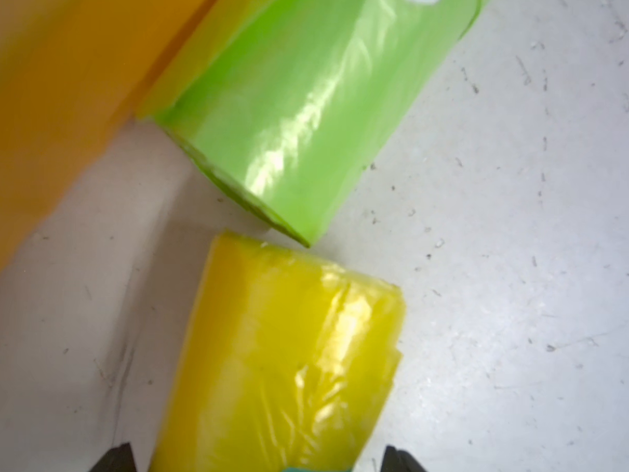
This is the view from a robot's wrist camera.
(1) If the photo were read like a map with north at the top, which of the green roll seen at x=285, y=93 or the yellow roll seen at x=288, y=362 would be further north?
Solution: The green roll
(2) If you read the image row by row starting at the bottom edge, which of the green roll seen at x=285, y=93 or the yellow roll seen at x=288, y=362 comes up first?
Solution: The yellow roll
